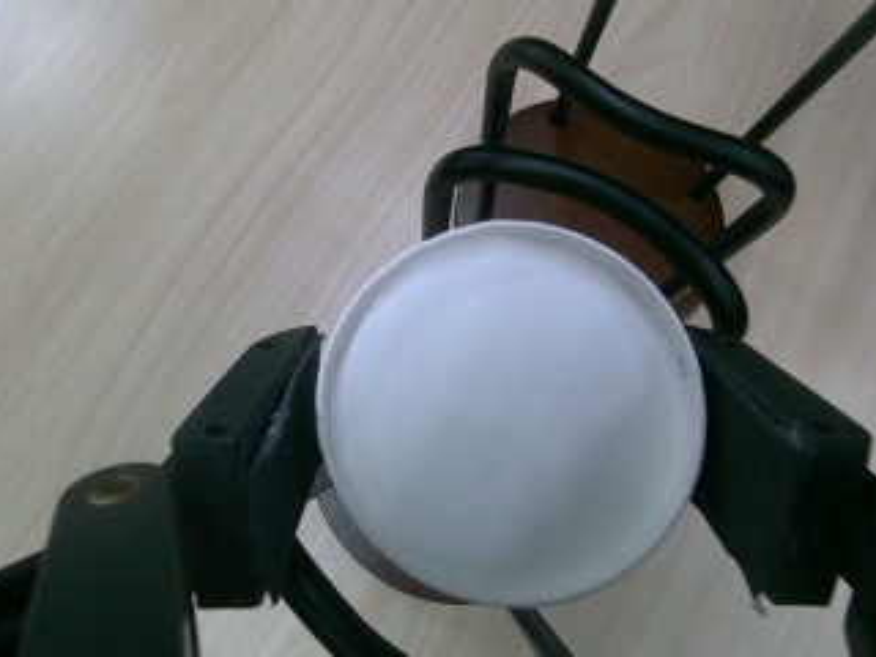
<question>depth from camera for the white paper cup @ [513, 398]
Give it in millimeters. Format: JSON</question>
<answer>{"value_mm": 79}</answer>
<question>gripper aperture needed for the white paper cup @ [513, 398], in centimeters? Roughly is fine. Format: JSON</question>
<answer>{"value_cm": 5}</answer>
